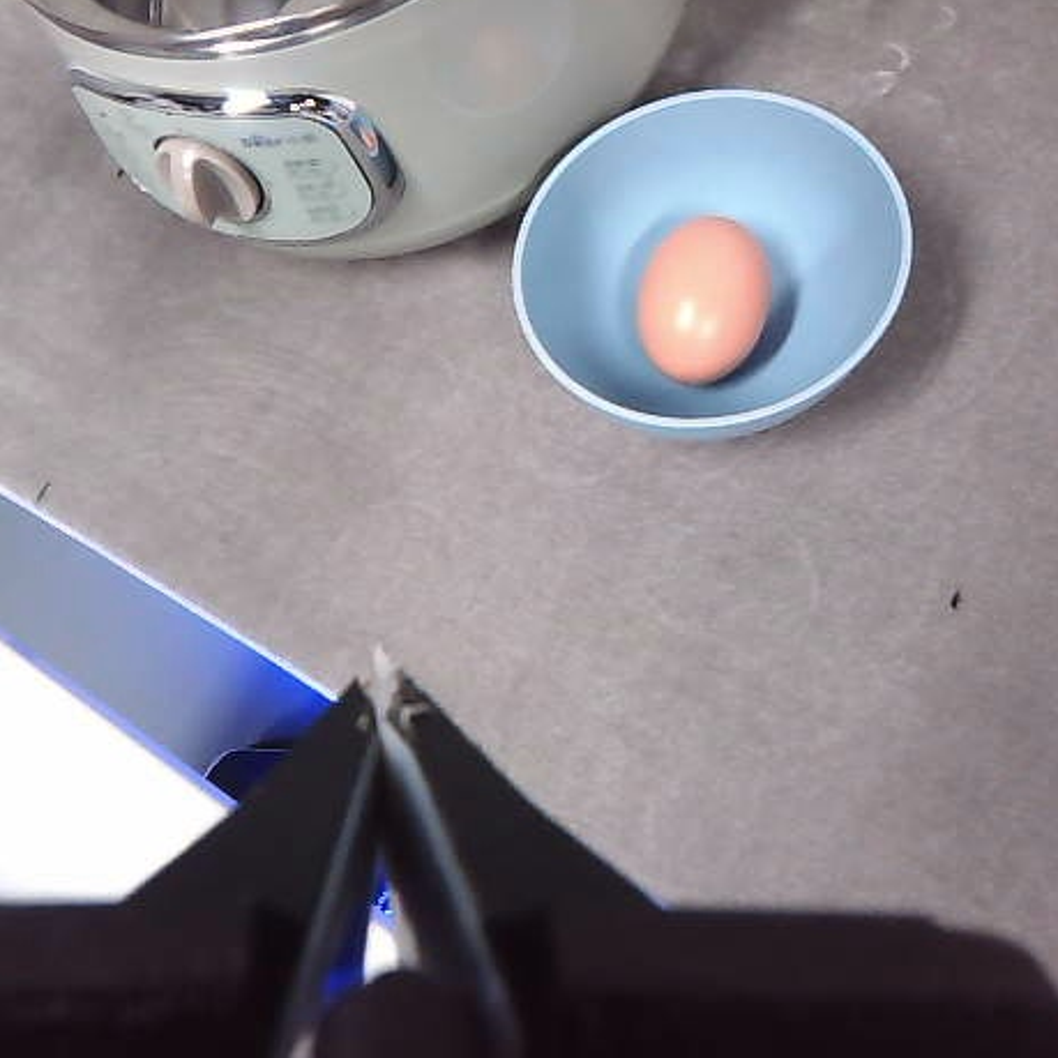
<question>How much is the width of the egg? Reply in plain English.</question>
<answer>Side to side, the width of the egg is about 1.7 inches.</answer>
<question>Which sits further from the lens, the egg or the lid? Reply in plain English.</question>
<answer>From the camera's viewpoint, the farther of the lid and the egg is the lid.</answer>
